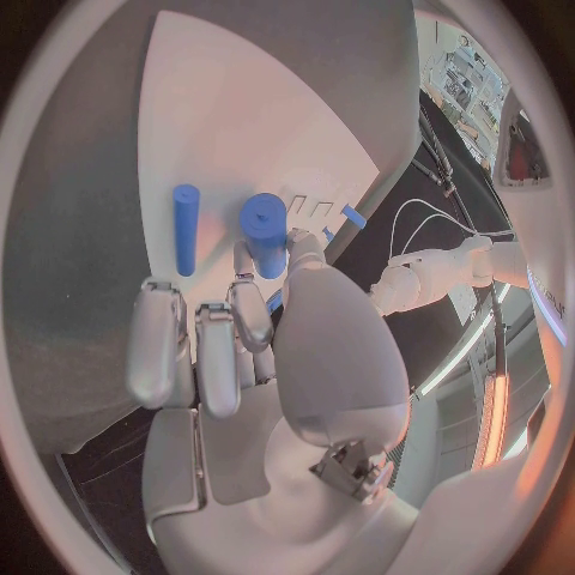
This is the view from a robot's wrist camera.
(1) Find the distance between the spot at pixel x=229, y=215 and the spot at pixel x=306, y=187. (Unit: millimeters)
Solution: About 83 mm.
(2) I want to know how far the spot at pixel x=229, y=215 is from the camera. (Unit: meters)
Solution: 0.112 m or so.
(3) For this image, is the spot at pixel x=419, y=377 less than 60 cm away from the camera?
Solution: nope
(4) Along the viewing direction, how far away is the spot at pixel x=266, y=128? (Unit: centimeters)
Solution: About 7.8 cm from the camera.
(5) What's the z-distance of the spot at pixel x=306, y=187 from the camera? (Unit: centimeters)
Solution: The spot at pixel x=306, y=187 sits about 15.1 cm away.
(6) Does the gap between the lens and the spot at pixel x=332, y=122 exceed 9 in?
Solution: nope
